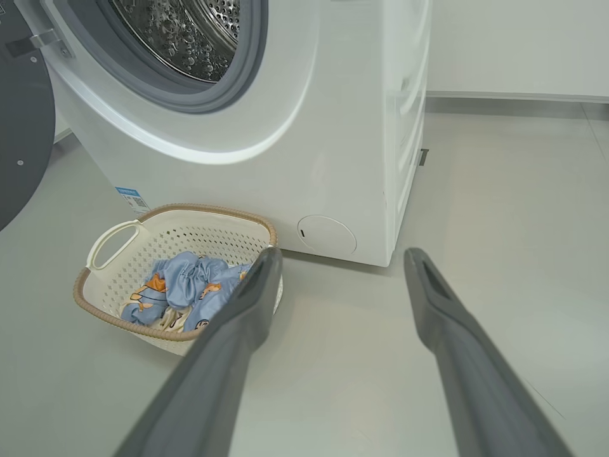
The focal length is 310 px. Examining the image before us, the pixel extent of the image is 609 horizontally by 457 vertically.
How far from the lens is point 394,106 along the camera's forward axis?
40.2 centimetres

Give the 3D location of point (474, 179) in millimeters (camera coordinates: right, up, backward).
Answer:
(406, 120, -719)

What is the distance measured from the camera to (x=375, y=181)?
42.4 cm

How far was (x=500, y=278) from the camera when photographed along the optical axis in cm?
51.2

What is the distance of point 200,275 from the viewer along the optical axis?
56.3cm

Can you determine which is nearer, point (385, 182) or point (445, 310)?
point (445, 310)

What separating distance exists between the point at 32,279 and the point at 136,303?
43.3 centimetres

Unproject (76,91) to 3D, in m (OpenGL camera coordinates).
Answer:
(-0.372, 0.223, -0.540)

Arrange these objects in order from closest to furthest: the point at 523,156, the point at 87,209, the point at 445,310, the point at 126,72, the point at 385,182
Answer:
the point at 445,310
the point at 385,182
the point at 126,72
the point at 523,156
the point at 87,209

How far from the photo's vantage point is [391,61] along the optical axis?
0.347m

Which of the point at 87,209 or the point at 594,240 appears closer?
the point at 594,240

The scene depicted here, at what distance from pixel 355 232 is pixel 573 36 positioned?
0.765 meters

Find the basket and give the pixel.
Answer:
[115,238]

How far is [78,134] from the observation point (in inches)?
24.05

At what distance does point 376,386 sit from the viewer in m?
0.422

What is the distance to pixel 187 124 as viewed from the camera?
0.513 m

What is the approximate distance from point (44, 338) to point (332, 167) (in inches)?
25.49

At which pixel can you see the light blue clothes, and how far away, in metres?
[191, 296], 0.530 metres

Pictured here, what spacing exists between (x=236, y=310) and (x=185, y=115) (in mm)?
493
